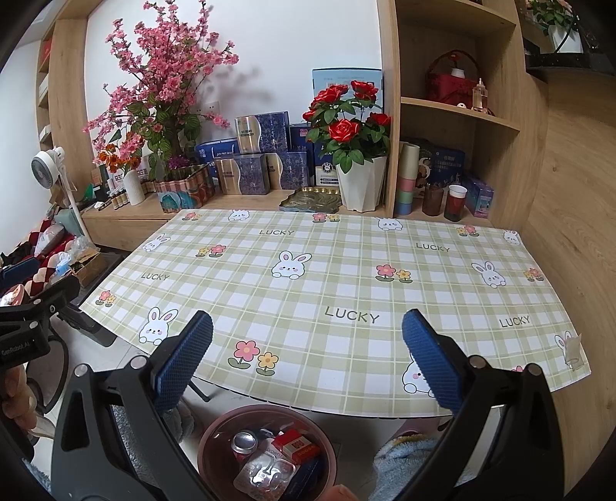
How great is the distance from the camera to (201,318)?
100 mm

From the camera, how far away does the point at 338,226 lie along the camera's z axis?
25.65 inches

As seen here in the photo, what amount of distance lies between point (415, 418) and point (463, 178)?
930 millimetres

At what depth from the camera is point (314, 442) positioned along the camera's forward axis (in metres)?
0.40

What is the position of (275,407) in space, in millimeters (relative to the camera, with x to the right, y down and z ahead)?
(-66, 320, 394)

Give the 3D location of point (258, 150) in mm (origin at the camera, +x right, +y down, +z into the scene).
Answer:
(-204, -393, 898)

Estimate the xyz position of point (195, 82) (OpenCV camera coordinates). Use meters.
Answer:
(-0.563, -0.823, 0.877)

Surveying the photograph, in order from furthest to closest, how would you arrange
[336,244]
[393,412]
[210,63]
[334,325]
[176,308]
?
[210,63], [336,244], [176,308], [334,325], [393,412]

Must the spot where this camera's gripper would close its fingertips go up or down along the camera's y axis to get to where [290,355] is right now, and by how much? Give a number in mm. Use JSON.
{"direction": "down", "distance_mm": 129}

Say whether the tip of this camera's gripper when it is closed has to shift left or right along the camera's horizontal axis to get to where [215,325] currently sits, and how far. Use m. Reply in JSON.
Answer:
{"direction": "left", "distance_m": 0.168}

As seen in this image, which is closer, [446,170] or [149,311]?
[149,311]

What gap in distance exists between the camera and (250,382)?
0.973 ft

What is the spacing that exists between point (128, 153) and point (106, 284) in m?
0.51

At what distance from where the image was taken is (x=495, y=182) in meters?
0.64

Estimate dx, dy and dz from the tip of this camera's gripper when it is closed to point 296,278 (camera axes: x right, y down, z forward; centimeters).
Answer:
(-2.6, 2.7, 35.7)

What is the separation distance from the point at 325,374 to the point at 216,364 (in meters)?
0.17

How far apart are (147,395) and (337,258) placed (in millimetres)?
496

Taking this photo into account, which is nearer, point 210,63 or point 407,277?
point 407,277

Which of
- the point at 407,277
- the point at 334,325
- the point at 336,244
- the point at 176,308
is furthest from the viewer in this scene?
the point at 336,244

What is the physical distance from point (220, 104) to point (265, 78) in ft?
0.89

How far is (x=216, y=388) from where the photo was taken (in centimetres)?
72.3

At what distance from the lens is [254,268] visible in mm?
518

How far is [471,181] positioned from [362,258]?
2.009 feet

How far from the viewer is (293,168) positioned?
36.33 inches

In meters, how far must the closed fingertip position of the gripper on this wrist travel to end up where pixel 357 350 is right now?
0.25

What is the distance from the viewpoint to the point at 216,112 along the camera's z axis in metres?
0.99

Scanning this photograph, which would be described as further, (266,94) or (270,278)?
(266,94)
